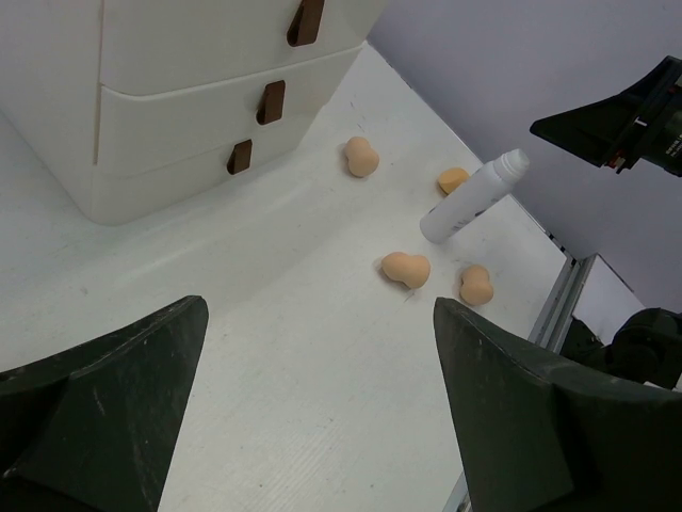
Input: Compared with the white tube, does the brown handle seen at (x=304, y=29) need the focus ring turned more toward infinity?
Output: No.
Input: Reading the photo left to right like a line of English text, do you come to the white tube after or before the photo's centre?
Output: After.
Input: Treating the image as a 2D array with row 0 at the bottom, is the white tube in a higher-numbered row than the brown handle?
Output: No.
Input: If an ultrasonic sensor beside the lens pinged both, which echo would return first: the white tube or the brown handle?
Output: The brown handle.
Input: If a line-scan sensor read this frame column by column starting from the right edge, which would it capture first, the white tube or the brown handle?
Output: The white tube.
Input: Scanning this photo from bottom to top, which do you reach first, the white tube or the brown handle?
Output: The white tube.
